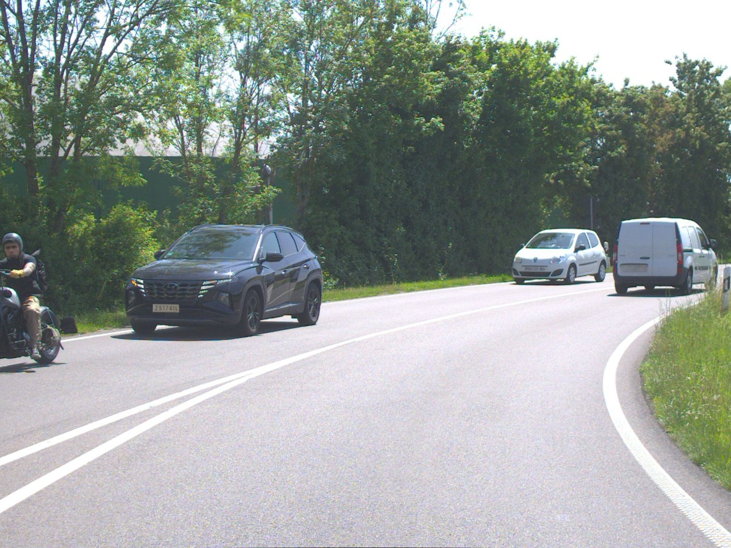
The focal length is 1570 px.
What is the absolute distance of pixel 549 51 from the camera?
4831cm

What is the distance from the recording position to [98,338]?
70.8ft

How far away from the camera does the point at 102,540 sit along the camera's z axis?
787 cm

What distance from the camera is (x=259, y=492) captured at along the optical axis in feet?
30.7

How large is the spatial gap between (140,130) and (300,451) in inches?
767

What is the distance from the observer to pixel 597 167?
181 ft

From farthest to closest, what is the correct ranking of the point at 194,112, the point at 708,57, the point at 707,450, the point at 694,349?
1. the point at 708,57
2. the point at 194,112
3. the point at 694,349
4. the point at 707,450

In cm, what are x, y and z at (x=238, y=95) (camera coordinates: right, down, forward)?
(-279, -392, 3446)

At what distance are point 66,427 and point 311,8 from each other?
2862cm

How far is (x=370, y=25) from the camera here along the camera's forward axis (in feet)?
131

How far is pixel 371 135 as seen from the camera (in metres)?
41.2

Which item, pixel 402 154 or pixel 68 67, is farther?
pixel 402 154

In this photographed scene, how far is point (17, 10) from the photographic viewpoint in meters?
28.1

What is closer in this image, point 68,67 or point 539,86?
point 68,67

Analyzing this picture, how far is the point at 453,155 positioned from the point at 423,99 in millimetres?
3854

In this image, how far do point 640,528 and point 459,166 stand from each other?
3726cm

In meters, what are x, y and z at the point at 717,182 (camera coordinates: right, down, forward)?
(14.32, -3.69, 63.77)

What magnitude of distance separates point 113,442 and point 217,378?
15.8 feet

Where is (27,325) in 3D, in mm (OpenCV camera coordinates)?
(-3729, 566, 17239)

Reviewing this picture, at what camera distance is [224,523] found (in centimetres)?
831

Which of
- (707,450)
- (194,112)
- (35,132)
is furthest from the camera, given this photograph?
(194,112)

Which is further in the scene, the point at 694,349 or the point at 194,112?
the point at 194,112

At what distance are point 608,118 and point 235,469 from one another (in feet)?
157
